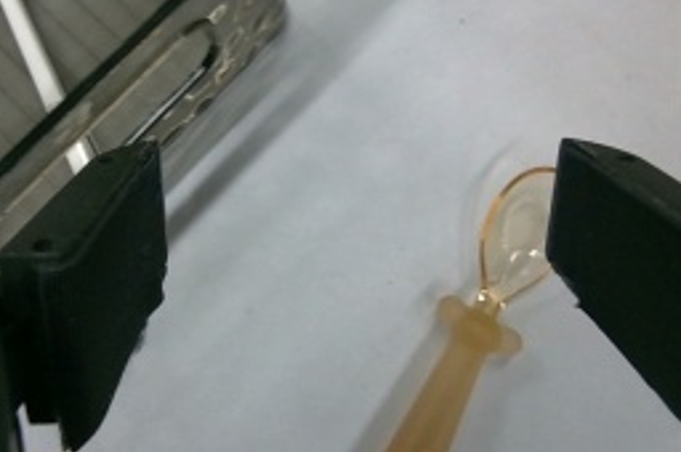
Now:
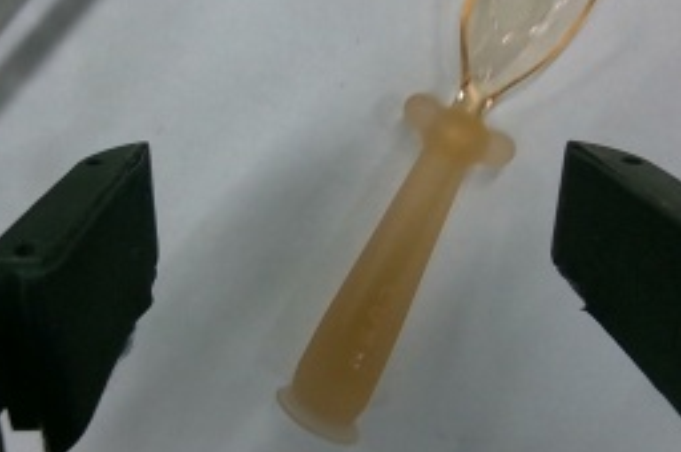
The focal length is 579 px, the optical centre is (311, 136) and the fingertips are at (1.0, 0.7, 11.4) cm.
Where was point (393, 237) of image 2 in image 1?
[431, 404]
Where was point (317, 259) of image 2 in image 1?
[368, 421]
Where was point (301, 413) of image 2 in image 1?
out of view
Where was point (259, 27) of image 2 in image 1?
[328, 235]
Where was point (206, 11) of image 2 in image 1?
[289, 221]
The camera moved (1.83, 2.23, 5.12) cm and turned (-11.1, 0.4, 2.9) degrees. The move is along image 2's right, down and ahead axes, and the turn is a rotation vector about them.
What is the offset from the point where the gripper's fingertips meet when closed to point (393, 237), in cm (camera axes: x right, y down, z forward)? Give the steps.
Match in image 1: (431, 404)
Lens distortion: small, but the shift is too small to rely on once the turn is undone
Depth ≈ 13.8 cm
Right of the camera = (x - centre x) * depth / focal length = (393 - 311) * 13.8 / 579 = 2.0 cm
Down from the camera = (y - centre y) * depth / focal length = (237 - 136) * 13.8 / 579 = 2.4 cm
Offset = (right, down, depth) - fingertips = (2.0, 2.4, 13.8) - (1.0, 0.7, 11.4) = (1.0, 1.7, 2.4) cm
Between the fingers? no
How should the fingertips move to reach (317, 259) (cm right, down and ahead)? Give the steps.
Match in image 1: (368, 421)
Lens distortion: small
Corrected for the turn = (368, 421) rotated by (11.1, -0.4, -2.9) degrees = (371, 289)
Parallax in x = 371 - 317 = 54 px
Pixels from centre = 371 - 311 = 60 px
Depth = (focal length * move right - pixels from centre * move ahead) / parallax = (579 * 1.83 - 60 * 5.12) / 54 = (1059.57 - 307.2) / 54 = 752.37 / 54 = 13.9 cm
Right of the camera = (x - centre x) * depth / focal length = (317 - 311) * 13.9 / 579 = 0.1 cm
Down from the camera = (y - centre y) * depth / focal length = (259 - 136) * 13.9 / 579 = 3.0 cm
Offset = (right, down, depth) - fingertips = (0.1, 3.0, 13.9) - (1.0, 0.7, 11.4) = (-0.9, 2.3, 2.5) cm
Between the fingers? no
